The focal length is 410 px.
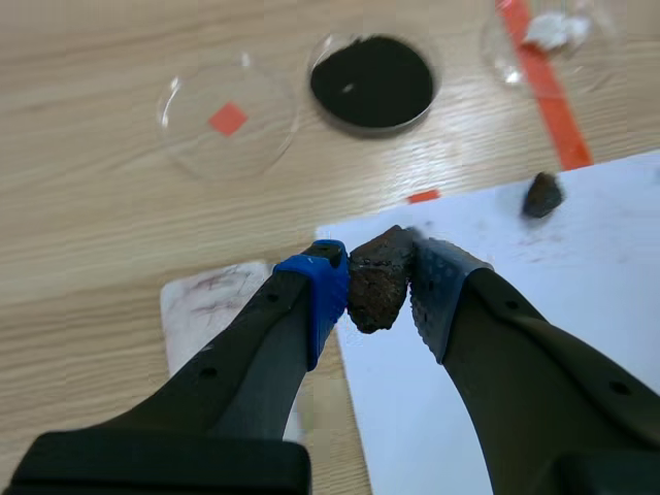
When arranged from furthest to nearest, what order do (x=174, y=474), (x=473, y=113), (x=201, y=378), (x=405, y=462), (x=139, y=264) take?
(x=473, y=113) → (x=139, y=264) → (x=405, y=462) → (x=201, y=378) → (x=174, y=474)

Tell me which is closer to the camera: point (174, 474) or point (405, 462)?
point (174, 474)

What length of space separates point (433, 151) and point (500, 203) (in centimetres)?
5.2

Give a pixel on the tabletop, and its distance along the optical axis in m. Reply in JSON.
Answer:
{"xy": [102, 155], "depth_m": 0.258}

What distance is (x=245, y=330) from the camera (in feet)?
0.298

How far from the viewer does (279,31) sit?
0.281 m

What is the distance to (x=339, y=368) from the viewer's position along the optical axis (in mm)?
221

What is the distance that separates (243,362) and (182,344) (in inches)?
5.94

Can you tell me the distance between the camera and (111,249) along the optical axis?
0.792ft

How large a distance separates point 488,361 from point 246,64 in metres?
0.252

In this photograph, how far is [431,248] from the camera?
0.133 m

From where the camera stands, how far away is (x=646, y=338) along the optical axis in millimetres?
222

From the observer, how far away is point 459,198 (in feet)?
0.807

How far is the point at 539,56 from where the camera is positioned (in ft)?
0.894

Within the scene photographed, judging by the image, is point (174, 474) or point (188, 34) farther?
point (188, 34)

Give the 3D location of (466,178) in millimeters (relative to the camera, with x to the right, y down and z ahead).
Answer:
(82, -47, 249)

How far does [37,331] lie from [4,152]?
0.123 meters

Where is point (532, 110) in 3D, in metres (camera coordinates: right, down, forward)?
(0.129, -0.094, 0.261)
